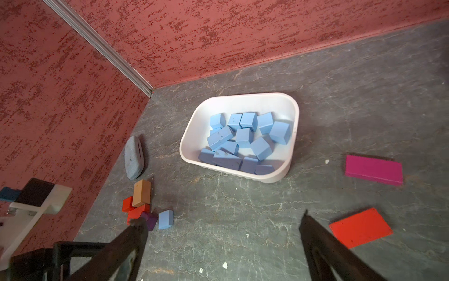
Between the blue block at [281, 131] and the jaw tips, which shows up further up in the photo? the blue block at [281, 131]
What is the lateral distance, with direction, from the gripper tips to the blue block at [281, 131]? right: 11.3 centimeters
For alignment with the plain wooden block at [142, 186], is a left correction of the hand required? yep
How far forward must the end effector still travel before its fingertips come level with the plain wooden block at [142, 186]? 25.3 centimeters
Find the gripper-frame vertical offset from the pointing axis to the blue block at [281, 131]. down: 3.7 centimeters
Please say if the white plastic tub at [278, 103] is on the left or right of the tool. right
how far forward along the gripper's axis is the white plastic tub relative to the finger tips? 25.3 centimeters
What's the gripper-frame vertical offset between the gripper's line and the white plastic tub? up: 0.3 centimeters
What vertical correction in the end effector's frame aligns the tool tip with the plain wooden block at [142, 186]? down: 20.5 centimeters
